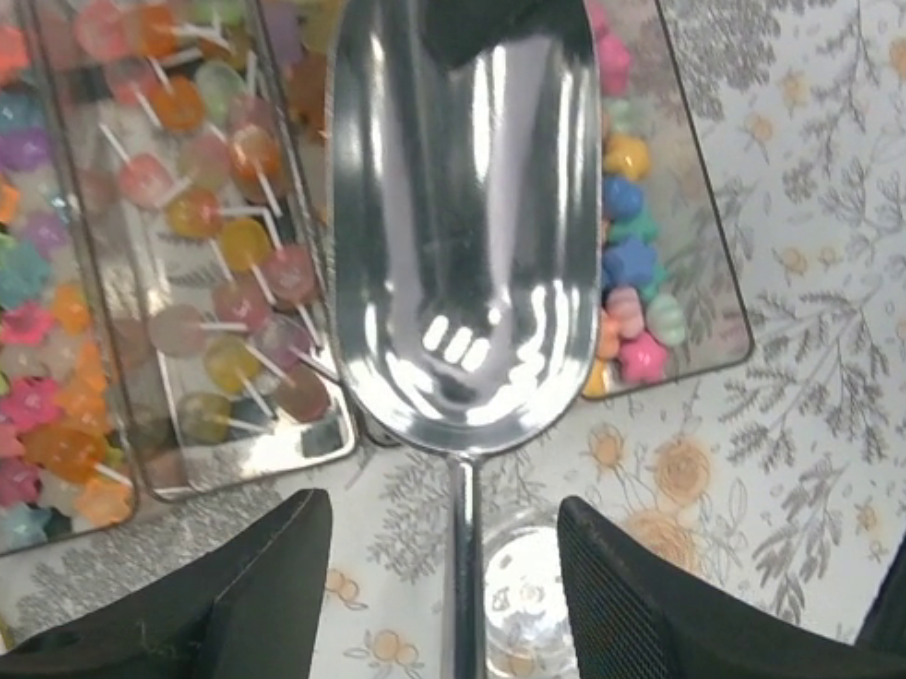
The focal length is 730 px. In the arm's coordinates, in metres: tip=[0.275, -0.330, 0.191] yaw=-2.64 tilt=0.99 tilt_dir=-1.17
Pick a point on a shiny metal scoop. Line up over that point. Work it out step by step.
Shiny metal scoop: pixel (465, 168)
Where the gripper would land: (385, 502)
Offset right in the image ≈ 0.005 m
Offset up in the image ≈ 0.072 m
Image right, in the arm's axes = (cos(yaw), sin(yaw)) = (cos(-2.64), sin(-2.64)) = (-0.877, -0.481)
Image up, in the arm's axes = (-sin(yaw), cos(yaw)) = (0.481, -0.877)
Move = offset right * image right + offset up * image up = 0.005 * (-0.877, -0.481) + 0.072 * (0.481, -0.877) = (0.030, -0.066) m
Goal = tip + move = (0.275, -0.330) + (0.030, -0.066) = (0.305, -0.396) m
Length of the move = sqrt(0.030^2 + (-0.066)^2) = 0.072 m
Lined up before moving (within 0.02 m)? 0.072 >= 0.02, so no
